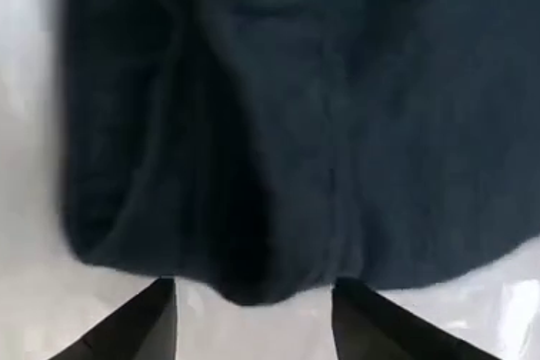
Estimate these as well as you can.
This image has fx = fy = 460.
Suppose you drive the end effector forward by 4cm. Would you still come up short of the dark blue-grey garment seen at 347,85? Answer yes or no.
yes
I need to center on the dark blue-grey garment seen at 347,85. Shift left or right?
right
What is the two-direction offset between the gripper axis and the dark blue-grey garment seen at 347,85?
right by 4.0cm, then up by 4.4cm
